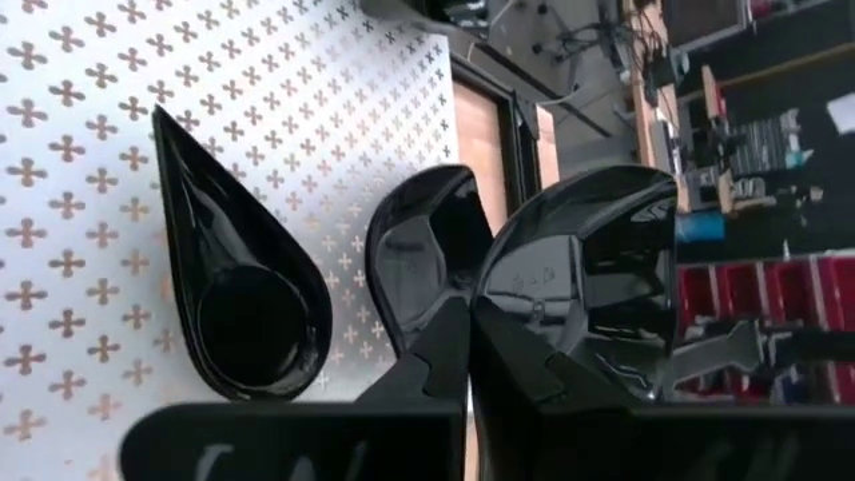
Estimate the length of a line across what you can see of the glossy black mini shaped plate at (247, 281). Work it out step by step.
True size ≈ 3.7 cm
Edges: (171, 260), (295, 242)
Size in the image = √((295 - 171)² + (260 - 242)²) = 125 px
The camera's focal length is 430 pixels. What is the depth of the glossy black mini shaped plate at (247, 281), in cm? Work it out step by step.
Distance from the camera = focal length · true size / size in the image = 430 · 3.7 / 125 = 12.7 cm
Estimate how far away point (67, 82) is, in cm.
12.0
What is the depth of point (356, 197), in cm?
19.4
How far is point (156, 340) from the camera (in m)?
0.128
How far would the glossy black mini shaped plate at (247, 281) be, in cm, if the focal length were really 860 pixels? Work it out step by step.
Distance from the camera = focal length · true size / size in the image = 860 · 3.7 / 125 = 25.5 cm
